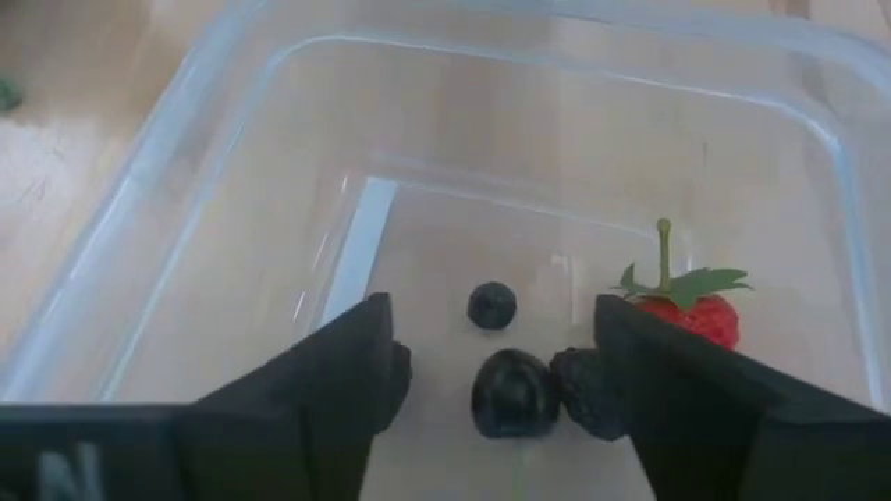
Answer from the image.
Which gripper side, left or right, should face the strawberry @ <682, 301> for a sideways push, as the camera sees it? right
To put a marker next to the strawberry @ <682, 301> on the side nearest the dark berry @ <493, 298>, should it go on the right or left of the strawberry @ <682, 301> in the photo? left
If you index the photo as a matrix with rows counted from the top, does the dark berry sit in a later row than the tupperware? yes
